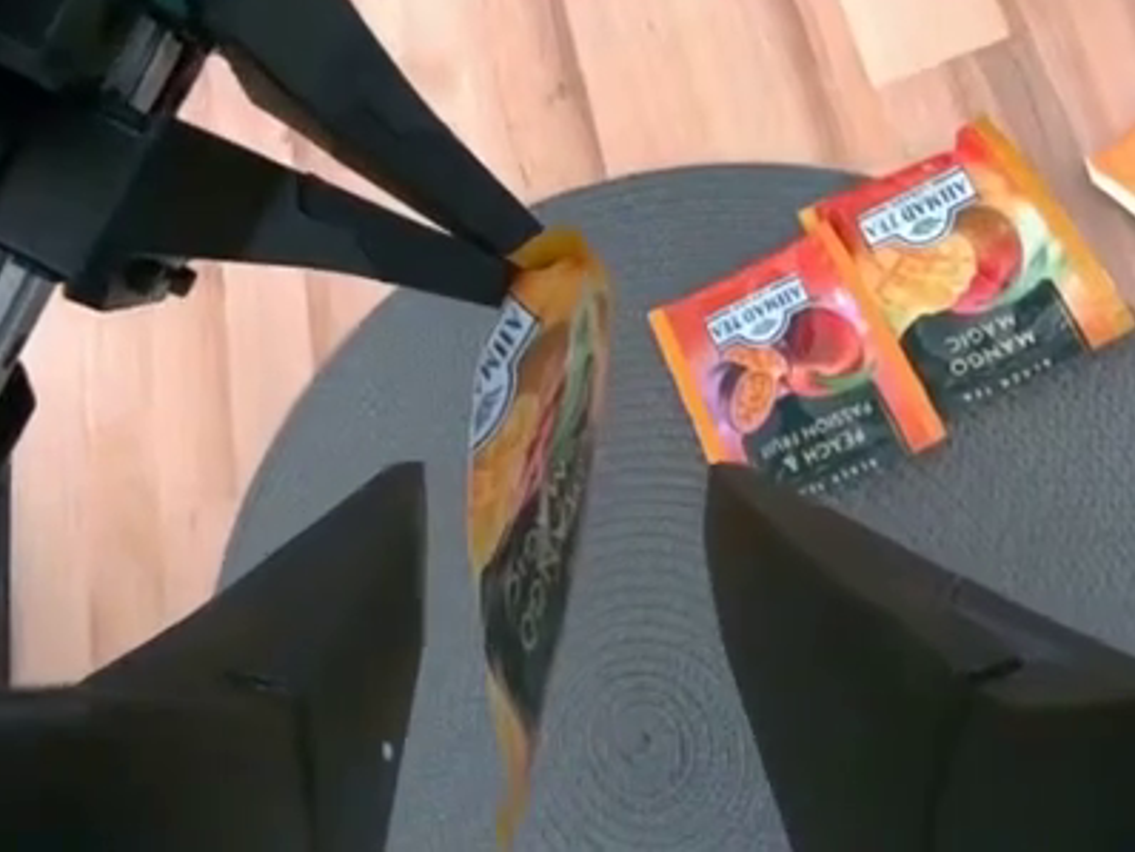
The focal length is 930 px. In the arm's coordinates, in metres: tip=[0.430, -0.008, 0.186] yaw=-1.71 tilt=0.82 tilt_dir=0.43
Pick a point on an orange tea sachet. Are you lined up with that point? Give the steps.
Orange tea sachet: pixel (802, 397)
Spot straight below the gripper: (596, 506)
Error right in the picture ≈ -0.006 m (as if seen from straight overhead; perspective puts the point's pixel right of the landing spot)
Error up in the picture ≈ 0.053 m
Picture right, in the arm's axes = (cos(yaw), sin(yaw)) = (cos(-1.71), sin(-1.71)) = (-0.139, -0.990)
Picture up, in the arm's axes = (-sin(yaw), cos(yaw)) = (0.990, -0.139)
Move = error right × picture right + error up × picture up = -0.006 × (-0.139, -0.990) + 0.053 × (0.990, -0.139) = (0.053, -0.001) m
Target = tip + move = (0.430, -0.008) + (0.053, -0.001) = (0.483, -0.009) m
Length of the move = √(0.053² + (-0.001)²) = 0.053 m
Lined up (within 0.02 m)? 0.053 ≥ 0.02, so no
